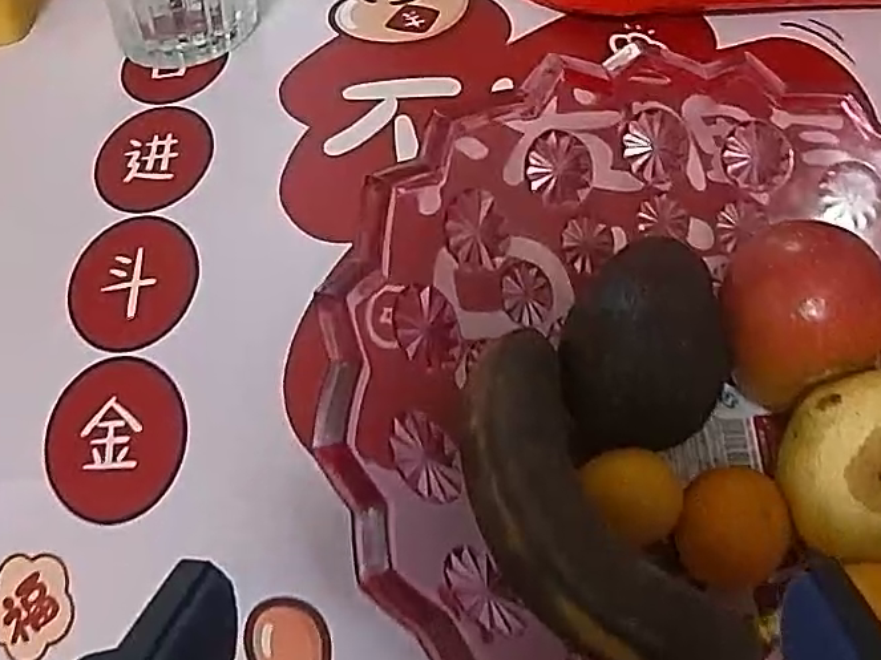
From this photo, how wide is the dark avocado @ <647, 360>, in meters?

0.054 meters

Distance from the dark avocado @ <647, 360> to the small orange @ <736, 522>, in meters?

0.057 meters

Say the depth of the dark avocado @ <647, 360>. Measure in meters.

0.249 meters

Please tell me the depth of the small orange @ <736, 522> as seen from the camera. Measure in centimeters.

23.9 centimeters

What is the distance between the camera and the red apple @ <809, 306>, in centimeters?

25.4 centimeters

